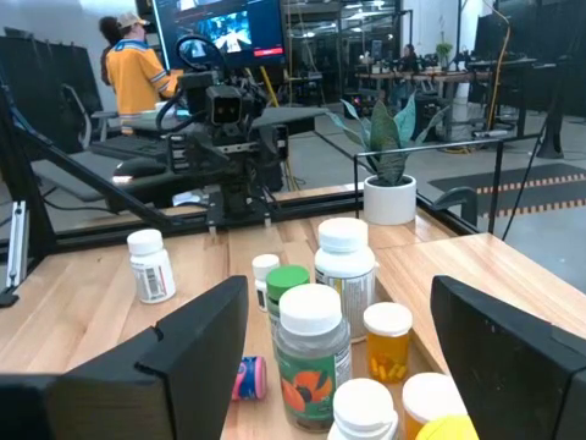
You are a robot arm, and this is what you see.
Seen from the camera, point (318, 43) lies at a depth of 4.60 m.
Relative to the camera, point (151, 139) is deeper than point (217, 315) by 1.13 m.
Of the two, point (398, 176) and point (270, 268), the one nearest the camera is point (270, 268).
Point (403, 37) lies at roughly 4.60 m from the camera.
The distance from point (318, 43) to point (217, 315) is 4.98 m.
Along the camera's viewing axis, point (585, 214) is 2.53 m out.
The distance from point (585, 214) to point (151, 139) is 2.71 m.
